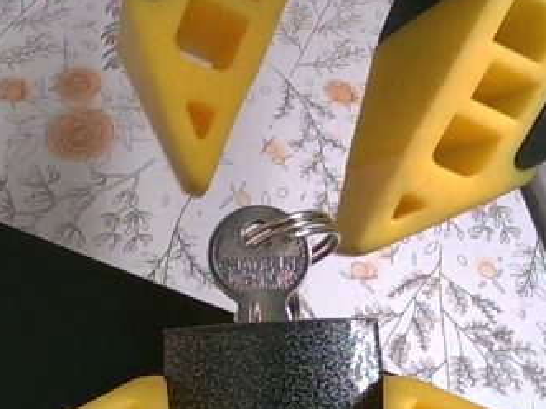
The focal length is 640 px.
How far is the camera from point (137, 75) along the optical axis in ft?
0.361

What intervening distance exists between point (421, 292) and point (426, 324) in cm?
1.7

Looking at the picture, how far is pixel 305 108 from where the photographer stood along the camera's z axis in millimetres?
398

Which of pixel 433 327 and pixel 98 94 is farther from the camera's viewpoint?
pixel 98 94

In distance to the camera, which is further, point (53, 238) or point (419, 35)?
point (53, 238)

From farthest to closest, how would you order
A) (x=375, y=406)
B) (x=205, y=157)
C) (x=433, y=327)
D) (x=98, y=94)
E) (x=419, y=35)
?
(x=98, y=94)
(x=433, y=327)
(x=419, y=35)
(x=205, y=157)
(x=375, y=406)

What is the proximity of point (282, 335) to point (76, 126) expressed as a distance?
0.311m

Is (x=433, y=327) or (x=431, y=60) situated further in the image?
(x=433, y=327)

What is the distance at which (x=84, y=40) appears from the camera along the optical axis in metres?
0.413

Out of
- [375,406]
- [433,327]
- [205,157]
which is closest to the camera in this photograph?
[375,406]

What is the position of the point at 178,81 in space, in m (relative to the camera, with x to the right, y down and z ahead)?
(-0.016, -0.021, 0.106)

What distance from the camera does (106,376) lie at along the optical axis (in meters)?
0.112

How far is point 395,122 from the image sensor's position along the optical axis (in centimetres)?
12.7

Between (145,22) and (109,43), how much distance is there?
33.1 centimetres

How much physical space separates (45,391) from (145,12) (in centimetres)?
6.6

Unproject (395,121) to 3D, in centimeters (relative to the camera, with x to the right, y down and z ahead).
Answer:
(2.4, -1.7, 12.7)

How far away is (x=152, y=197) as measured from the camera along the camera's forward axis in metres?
0.348

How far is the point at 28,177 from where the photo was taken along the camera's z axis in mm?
347

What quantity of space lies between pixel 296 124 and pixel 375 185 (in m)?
0.271

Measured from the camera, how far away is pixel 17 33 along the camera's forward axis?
41.0cm

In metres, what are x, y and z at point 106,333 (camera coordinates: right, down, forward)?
(-0.030, 0.023, 0.117)

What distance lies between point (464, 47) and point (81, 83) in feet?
1.049

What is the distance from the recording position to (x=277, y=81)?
0.409 meters
